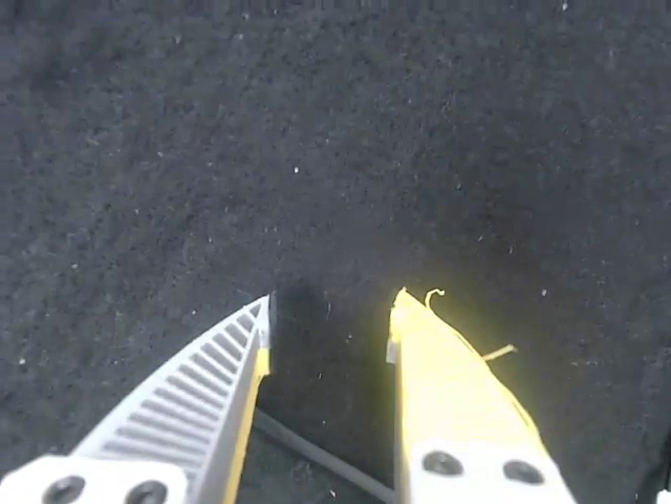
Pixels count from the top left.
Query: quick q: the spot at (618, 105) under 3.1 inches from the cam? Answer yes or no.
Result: no
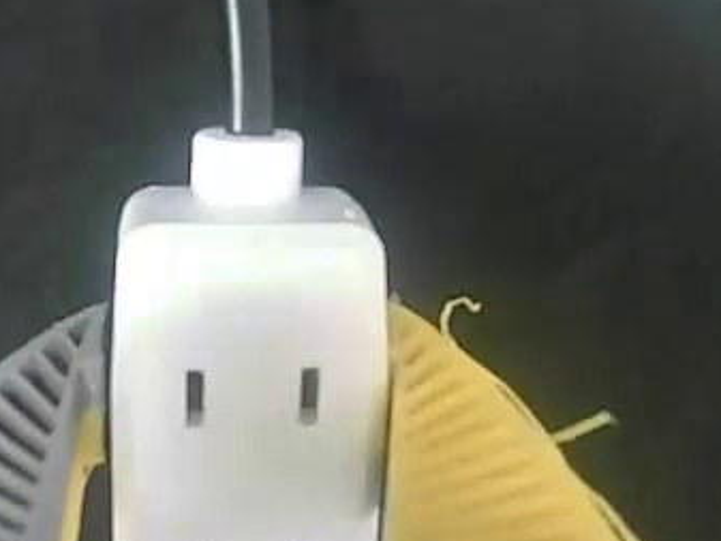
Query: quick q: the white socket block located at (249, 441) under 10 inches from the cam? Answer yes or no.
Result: yes
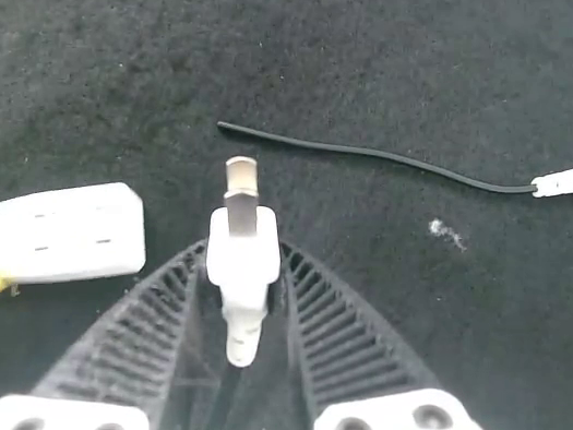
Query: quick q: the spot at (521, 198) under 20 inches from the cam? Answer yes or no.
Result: yes
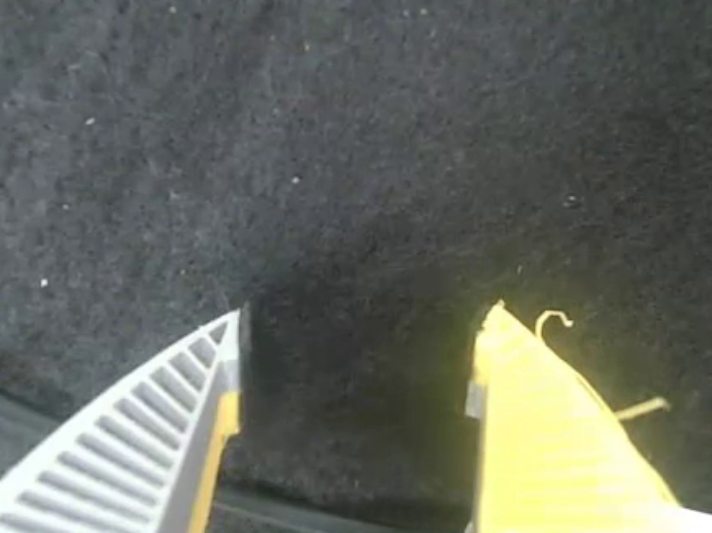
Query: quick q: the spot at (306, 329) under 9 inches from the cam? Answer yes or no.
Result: yes
